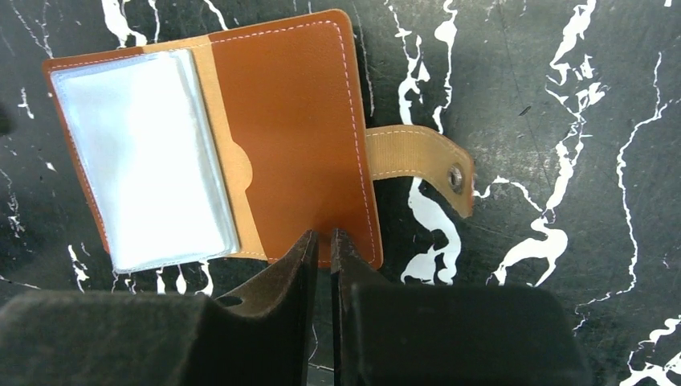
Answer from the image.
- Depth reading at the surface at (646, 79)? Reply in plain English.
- Roughly 11.2 cm.
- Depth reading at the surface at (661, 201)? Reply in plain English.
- Roughly 12.3 cm.
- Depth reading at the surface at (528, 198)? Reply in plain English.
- Roughly 13.5 cm.
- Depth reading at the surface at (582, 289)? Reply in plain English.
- Roughly 14.3 cm.
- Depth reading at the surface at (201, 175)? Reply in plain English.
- Roughly 15.6 cm.
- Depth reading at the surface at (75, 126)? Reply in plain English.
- Roughly 16.0 cm.
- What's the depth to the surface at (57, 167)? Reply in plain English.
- Roughly 19.5 cm from the viewpoint.
